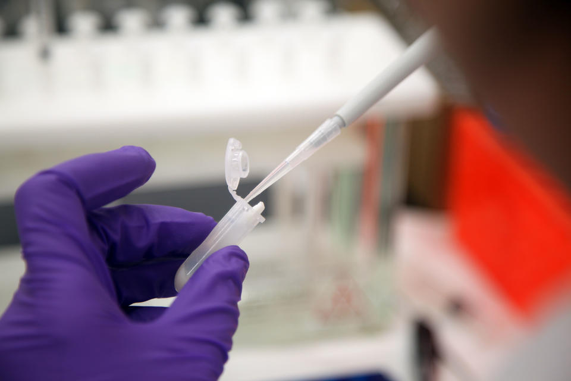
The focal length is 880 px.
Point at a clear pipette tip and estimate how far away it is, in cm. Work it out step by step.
Pixel: (301, 153)
Endpoints: (246, 200), (341, 119)
Size in the image = sqrt((341 - 246)^2 + (200 - 119)^2) = 125 px
True size: about 4.2 cm
Distance = focal length * true size / size in the image = 880 * 4.2 / 125 = 29.6 cm
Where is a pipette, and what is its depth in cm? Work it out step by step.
Pixel: (356, 106)
Endpoints: (245, 201), (436, 37)
Size in the image = sqrt((436 - 245)^2 + (201 - 37)^2) = 252 px
True size: about 8.3 cm
Distance = focal length * true size / size in the image = 880 * 8.3 / 252 = 29.0 cm
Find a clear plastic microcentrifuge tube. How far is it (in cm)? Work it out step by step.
Pixel: (231, 218)
Endpoints: (179, 290), (247, 154)
Size in the image = sqrt((247 - 179)^2 + (290 - 154)^2) = 152 px
True size: about 5.3 cm
Distance = focal length * true size / size in the image = 880 * 5.3 / 152 = 30.7 cm
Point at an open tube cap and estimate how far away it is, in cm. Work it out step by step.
Pixel: (235, 164)
Endpoints: (235, 190), (236, 139)
Size in the image = sqrt((236 - 235)^2 + (190 - 139)^2) = 51 px
True size: about 1.8 cm
Distance = focal length * true size / size in the image = 880 * 1.8 / 51 = 31.1 cm
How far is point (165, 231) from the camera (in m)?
0.31
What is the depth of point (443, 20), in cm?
18.3
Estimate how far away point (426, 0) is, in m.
0.18
